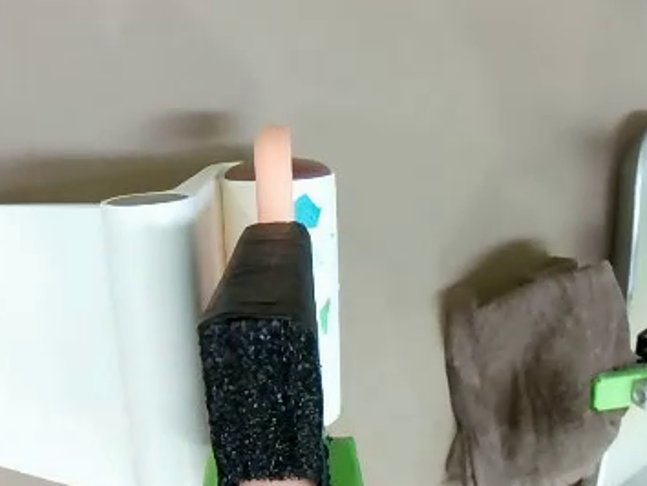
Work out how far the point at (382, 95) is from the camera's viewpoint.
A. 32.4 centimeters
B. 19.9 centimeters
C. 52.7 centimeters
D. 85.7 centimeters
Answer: A.
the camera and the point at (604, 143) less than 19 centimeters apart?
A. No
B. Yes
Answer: A.
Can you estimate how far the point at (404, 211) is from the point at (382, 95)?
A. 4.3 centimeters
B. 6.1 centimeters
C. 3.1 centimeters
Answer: B.
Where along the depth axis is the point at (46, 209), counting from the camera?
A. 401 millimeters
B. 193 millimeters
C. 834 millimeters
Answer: B.
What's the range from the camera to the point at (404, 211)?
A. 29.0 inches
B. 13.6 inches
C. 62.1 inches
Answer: B.
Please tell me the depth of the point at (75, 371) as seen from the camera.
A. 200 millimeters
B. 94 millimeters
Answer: A.
